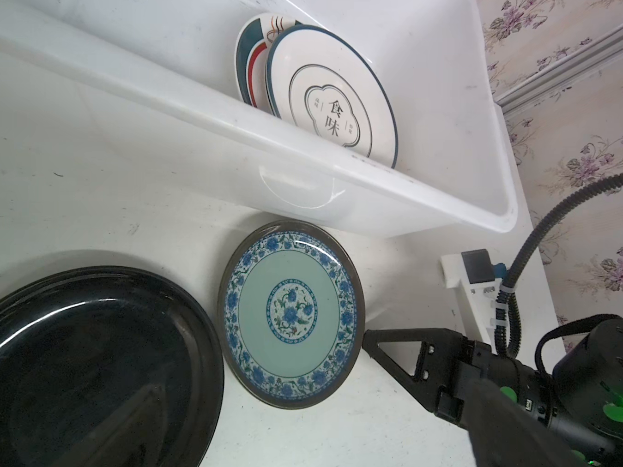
camera-nearest of the point at <319, 270> and the point at <502, 45>	point at <319, 270>
the point at <413, 363> vs the point at <435, 204> depth delta (millimetres)	89
direct distance the point at <319, 270>–the point at <512, 104> (millimetres)	745
the point at <512, 104> depth (millimetres)	755
range to the point at <504, 377> (millimetres)	255
the point at <9, 368> distance from viewpoint (millimetres)	177
